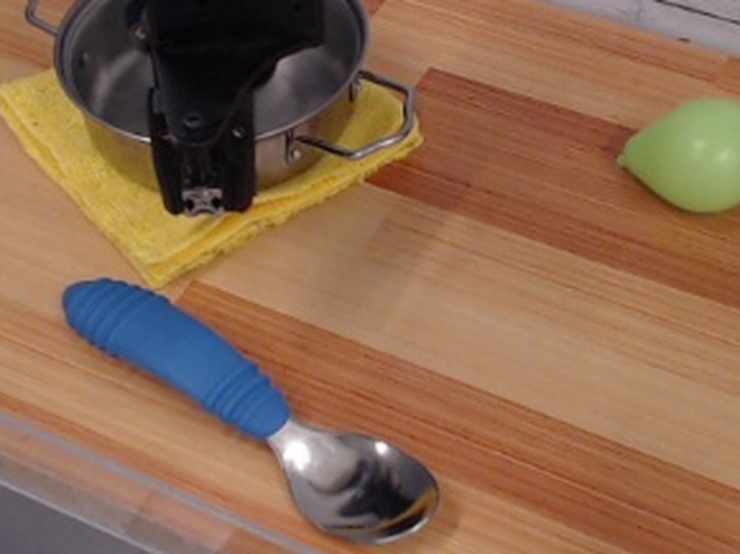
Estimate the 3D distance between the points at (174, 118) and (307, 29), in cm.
4.6
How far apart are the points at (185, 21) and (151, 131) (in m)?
0.032
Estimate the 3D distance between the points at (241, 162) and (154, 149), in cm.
2.4
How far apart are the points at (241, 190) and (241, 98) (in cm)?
3.8
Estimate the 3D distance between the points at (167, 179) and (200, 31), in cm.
4.5
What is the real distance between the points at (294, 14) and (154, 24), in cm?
3.7
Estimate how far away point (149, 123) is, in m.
0.418
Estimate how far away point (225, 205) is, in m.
0.455
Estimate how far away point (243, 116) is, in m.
0.418
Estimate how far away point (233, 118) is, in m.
0.418
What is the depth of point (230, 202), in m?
0.455
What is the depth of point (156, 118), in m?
0.418
